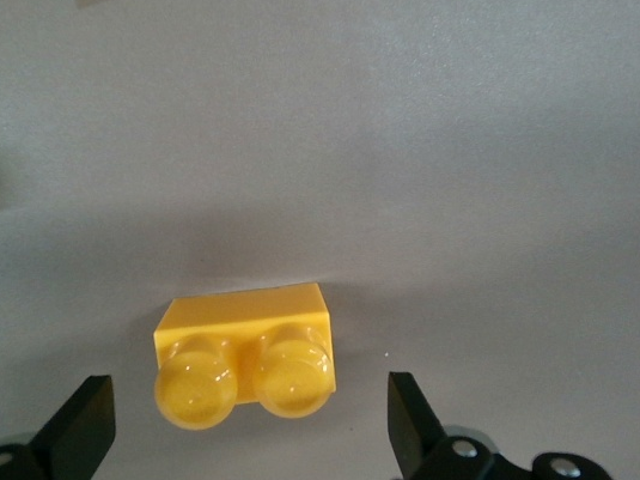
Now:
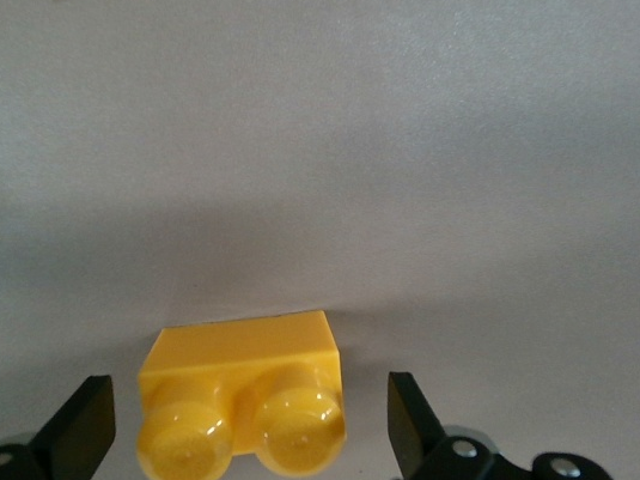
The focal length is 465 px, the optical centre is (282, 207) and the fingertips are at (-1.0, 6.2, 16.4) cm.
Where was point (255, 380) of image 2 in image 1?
[257, 337]
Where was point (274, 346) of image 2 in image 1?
[273, 310]
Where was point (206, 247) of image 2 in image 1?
[212, 225]
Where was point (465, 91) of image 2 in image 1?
[443, 86]
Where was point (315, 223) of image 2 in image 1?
[309, 204]
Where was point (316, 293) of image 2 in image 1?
[311, 267]
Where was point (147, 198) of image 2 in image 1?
[160, 182]
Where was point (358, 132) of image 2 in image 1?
[347, 123]
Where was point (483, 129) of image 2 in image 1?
[460, 120]
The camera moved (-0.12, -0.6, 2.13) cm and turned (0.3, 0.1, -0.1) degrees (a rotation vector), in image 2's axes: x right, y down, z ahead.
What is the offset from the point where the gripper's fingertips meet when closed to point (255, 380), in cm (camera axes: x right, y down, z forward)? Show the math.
Same point in image 1: (257, 337)
Lens distortion: small
With the camera's turn undone = (257, 337) rotated by (-0.3, -0.1, 0.1) degrees = (256, 340)
Parallax in y = 340 − 380 = -40 px
Pixels from centre = 340 − 207 = 133 px
Depth = (focal length × move down − pixels from centre × move ahead) / parallax = (465 × (-0.6) − 133 × 2.13) / (-40) = (-279 − 283.29) / (-40) = -562.29 / (-40) = 14.1 cm
Right of the camera = (x − centre x) × depth / focal length = (255 − 282) × 14.1 / 465 = -0.8 cm
Down from the camera = (y − centre y) × depth / focal length = (380 − 207) × 14.1 / 465 = 5.2 cm
From the fingertips = (right, down, depth) − fingertips = (-0.8, 5.2, 14.1) − (-1.0, 6.2, 16.4) = (0.2, -1.0, -2.3) cm
If I closed now, would that point be between the fingertips? maybe
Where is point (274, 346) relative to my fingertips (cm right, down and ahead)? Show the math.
Same point in image 1: (273, 310)
Lens distortion: small
With the camera's turn undone = (273, 310) rotated by (-0.3, -0.1, 0.1) degrees = (272, 313)
Parallax in y = 313 − 346 = -33 px
Pixels from centre = 313 − 207 = 106 px
Depth = (focal length × move down − pixels from centre × move ahead) / parallax = (465 × (-0.6) − 106 × 2.13) / (-33) = (-279 − 225.78) / (-33) = -504.78 / (-33) = 15.3 cm
Right of the camera = (x − centre x) × depth / focal length = (274 − 282) × 15.3 / 465 = -0.3 cm
Down from the camera = (y − centre y) × depth / focal length = (346 − 207) × 15.3 / 465 = 4.6 cm
From the fingertips = (right, down, depth) − fingertips = (-0.3, 4.6, 15.3) − (-1.0, 6.2, 16.4) = (0.7, -1.6, -1.1) cm
If I closed now, would that point be between the fingertips? maybe
